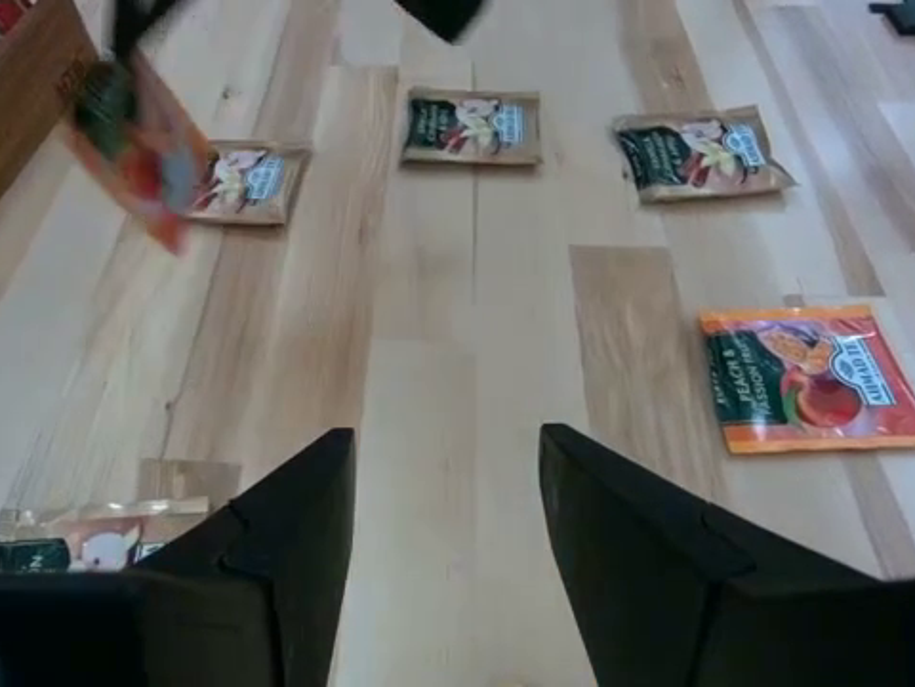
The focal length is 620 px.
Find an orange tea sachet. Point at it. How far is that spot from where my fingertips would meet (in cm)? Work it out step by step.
Where the fingertips would meet: pixel (452, 457), depth ≈ 11.0 cm
Orange tea sachet: pixel (813, 392), depth ≈ 23.5 cm
Forward = object depth − fingertip depth = 23.5 − 11.0 = 12.5 cm
Right of the fingertips ≈ 15.1 cm
Down from the fingertips ≈ -0.3 cm
Distance = √(forward² + right² + down²) = √(12.5² + 15.1² + (-0.3)²) = 19.6 cm
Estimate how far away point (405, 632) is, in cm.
19.8
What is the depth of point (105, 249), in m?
0.30
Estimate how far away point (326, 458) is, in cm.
9.1
